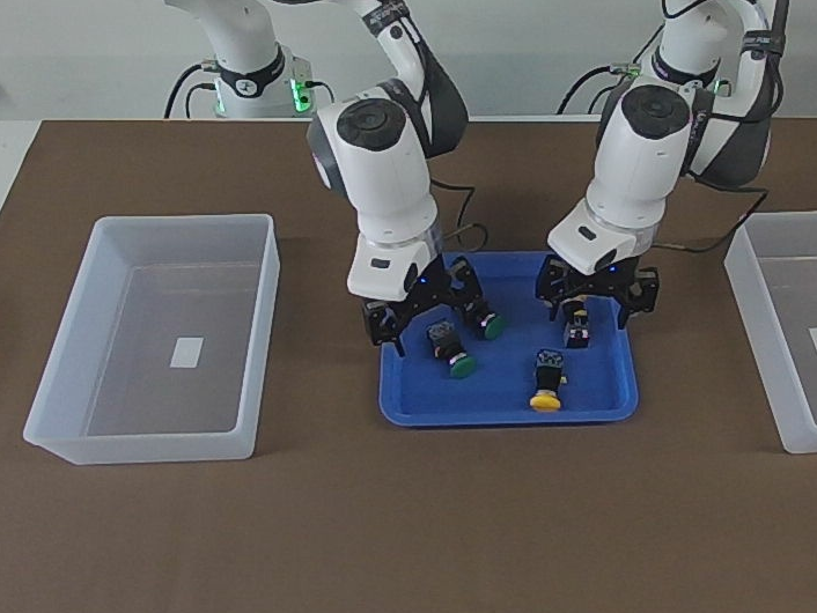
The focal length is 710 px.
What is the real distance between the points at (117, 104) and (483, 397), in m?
1.59
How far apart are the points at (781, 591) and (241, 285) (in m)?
0.80
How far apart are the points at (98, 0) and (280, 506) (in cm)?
144.2
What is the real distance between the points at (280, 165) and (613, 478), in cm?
71.6
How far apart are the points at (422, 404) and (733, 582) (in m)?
0.42
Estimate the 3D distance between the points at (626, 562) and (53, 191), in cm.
101.6
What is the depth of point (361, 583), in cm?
80.5
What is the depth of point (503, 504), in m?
0.86
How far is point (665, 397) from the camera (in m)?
0.95
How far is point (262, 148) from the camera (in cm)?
120.1
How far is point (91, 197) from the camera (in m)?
1.13
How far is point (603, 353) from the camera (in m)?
0.98
